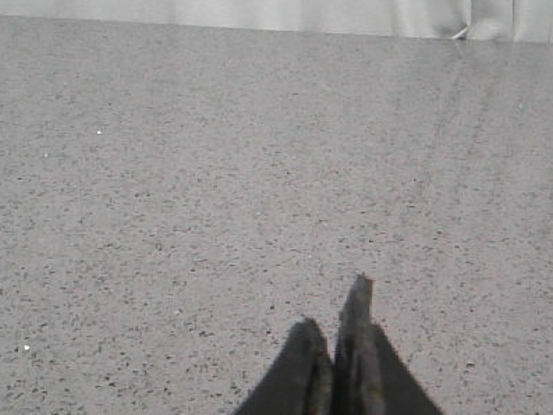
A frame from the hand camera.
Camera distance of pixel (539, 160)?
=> Roughly 54.0 cm.
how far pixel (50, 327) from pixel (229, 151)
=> Approximately 21.4 cm.
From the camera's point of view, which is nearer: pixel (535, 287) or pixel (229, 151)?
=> pixel (535, 287)
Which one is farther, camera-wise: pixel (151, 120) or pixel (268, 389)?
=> Pixel (151, 120) is farther.
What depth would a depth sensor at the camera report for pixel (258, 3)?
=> Pixel (258, 3) sits about 77.6 cm away.
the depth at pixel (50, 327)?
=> Pixel (50, 327) sits about 35.4 cm away.
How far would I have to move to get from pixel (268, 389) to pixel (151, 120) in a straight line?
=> Just about 49.3 cm.
